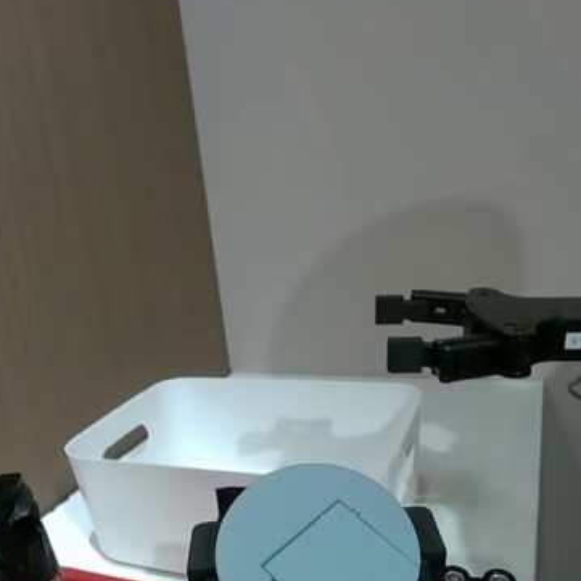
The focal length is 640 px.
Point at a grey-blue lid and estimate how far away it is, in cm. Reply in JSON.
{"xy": [319, 551], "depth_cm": 15.7}
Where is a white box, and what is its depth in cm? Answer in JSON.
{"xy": [218, 430], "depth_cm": 71.3}
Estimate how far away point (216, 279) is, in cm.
102.5
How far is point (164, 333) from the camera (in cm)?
88.9
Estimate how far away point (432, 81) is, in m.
0.83
